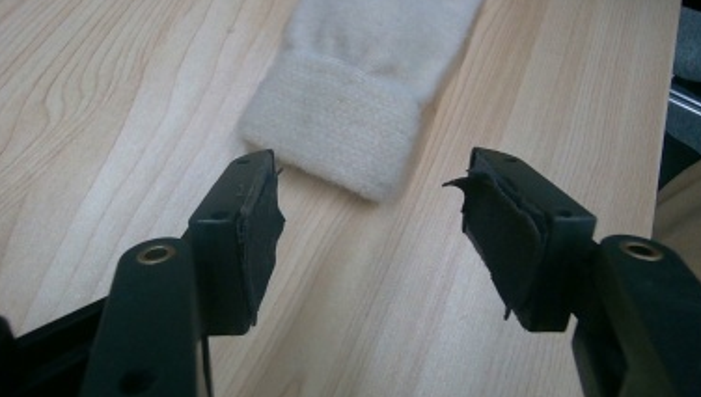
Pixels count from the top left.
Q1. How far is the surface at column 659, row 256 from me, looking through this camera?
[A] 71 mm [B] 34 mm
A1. A

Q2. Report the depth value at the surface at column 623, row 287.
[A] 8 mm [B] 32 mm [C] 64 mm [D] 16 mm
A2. C

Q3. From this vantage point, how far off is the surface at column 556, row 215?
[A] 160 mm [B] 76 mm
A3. B

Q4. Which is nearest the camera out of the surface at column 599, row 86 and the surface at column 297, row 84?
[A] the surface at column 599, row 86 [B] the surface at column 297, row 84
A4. B

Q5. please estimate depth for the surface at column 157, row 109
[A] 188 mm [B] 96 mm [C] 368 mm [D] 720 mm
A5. A

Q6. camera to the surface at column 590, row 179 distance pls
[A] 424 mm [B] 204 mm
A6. B

